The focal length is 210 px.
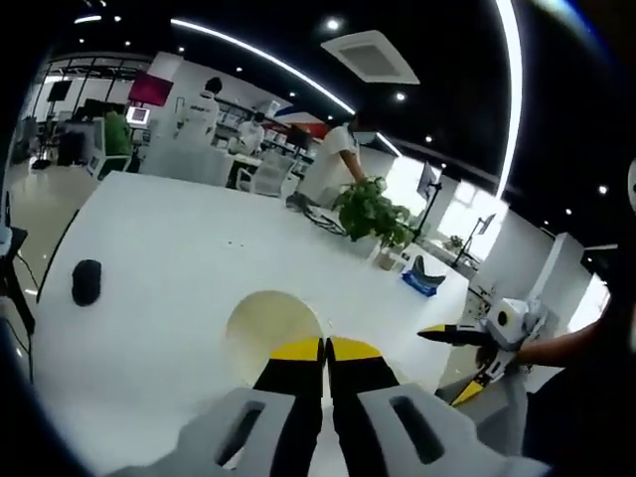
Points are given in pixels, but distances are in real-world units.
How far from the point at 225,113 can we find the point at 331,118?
3226mm

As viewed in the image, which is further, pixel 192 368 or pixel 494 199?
pixel 494 199

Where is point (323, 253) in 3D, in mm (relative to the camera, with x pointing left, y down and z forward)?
(-3, 59, 780)

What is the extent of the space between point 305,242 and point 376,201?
0.35 meters

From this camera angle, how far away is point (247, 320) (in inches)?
4.95

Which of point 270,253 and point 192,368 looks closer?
point 192,368

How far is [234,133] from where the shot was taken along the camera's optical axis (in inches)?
177.15

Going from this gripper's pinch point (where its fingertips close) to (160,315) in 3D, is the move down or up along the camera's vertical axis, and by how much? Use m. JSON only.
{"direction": "down", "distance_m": 0.072}

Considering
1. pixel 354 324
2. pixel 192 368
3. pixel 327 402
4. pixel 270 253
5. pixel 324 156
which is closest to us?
pixel 192 368

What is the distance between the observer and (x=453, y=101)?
7.726ft

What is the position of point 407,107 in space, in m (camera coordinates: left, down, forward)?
(-1.711, -2.614, 3.387)

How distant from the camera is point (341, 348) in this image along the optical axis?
9.3cm

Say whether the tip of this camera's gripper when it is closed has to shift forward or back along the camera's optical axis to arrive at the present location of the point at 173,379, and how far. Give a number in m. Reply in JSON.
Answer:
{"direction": "forward", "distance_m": 0.045}

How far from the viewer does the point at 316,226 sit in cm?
109.4

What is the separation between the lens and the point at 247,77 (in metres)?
3.85

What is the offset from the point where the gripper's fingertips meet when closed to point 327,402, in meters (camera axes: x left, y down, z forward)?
(-0.009, 0.192, 0.115)

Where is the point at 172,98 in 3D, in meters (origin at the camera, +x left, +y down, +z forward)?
(3.312, -3.064, 2.953)

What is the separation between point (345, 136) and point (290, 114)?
4.97 meters

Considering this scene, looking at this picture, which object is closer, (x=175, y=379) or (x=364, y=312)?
(x=175, y=379)

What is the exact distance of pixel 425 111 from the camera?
3178 millimetres

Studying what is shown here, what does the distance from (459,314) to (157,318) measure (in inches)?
40.80

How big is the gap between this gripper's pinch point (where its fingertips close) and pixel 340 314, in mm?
375

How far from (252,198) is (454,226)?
5.48 m

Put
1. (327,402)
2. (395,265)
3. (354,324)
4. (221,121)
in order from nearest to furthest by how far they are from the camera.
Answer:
(327,402) < (354,324) < (395,265) < (221,121)

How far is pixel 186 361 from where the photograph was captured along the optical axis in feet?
0.67

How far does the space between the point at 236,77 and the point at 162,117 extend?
205.8cm

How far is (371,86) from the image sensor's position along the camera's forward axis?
321.7 cm
